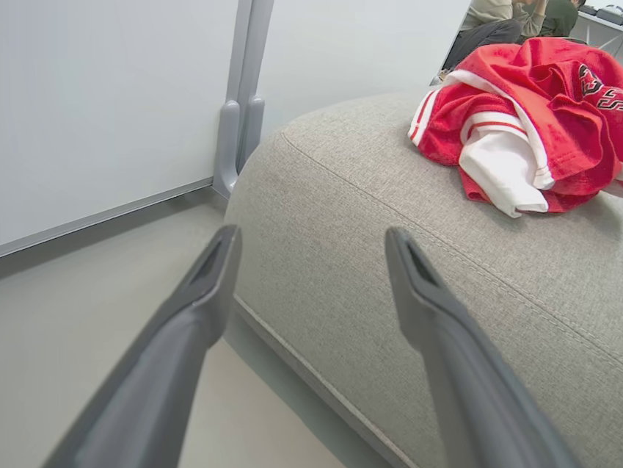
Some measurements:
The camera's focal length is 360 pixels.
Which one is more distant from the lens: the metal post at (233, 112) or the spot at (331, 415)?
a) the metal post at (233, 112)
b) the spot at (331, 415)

a)

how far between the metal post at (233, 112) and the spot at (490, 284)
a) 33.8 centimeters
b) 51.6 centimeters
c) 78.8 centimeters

b)

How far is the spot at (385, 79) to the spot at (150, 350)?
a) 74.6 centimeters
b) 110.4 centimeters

b)

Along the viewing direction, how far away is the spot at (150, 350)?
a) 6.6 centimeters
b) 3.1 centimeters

a)

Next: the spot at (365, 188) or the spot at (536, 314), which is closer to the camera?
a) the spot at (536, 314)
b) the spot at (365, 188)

a)

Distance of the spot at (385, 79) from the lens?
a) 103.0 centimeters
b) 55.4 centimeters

a)

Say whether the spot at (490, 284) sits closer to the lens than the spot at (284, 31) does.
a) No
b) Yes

b)

